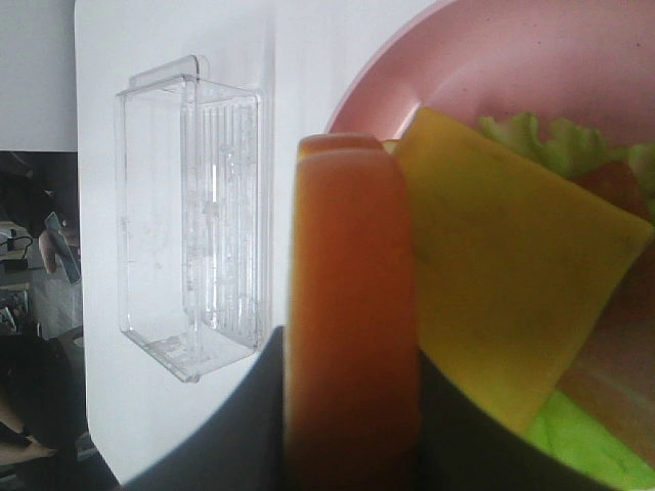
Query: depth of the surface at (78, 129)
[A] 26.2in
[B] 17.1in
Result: [A]
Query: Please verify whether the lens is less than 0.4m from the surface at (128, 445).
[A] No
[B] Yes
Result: [A]
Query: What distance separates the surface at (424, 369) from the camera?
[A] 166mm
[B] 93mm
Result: [B]
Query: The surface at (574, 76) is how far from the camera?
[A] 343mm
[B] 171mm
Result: [B]
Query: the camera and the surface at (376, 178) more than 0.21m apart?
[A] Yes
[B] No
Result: [B]
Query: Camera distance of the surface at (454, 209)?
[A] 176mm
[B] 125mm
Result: [A]
